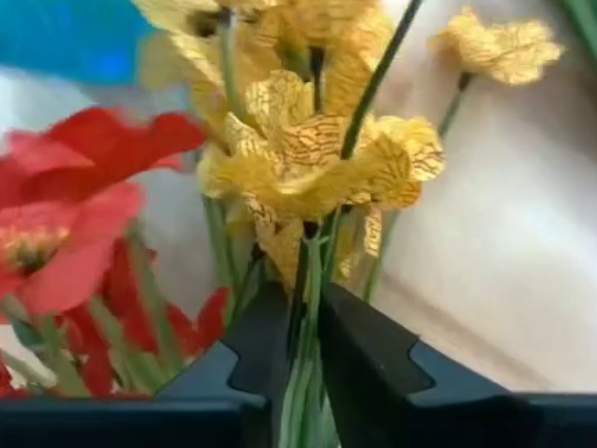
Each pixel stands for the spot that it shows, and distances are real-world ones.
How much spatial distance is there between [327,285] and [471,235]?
2.08 inches

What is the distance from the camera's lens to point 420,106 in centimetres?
13.2

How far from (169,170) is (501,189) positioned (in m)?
0.100

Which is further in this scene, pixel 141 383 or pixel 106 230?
pixel 141 383

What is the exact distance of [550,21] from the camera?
0.127 m

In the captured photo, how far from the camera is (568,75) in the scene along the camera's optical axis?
4.99 inches

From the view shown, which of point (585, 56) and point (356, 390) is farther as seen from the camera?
point (585, 56)

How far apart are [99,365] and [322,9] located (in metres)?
0.103

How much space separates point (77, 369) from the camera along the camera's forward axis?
11.5cm

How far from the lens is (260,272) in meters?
0.102

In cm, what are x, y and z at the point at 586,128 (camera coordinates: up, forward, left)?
(2.6, 12.6, -7.7)

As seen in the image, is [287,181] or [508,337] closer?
[287,181]

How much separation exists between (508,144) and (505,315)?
48 millimetres

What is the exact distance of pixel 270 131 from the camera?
9.1 cm

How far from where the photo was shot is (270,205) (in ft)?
0.293

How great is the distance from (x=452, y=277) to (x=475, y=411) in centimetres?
9.2

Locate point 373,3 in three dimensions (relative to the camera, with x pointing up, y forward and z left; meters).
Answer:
(0.046, 0.095, -0.015)

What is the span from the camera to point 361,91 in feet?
0.320

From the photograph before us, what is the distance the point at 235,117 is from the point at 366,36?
3.3 centimetres

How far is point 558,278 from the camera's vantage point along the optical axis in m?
0.128

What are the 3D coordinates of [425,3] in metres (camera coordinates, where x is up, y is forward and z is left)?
(0.063, 0.132, -0.036)
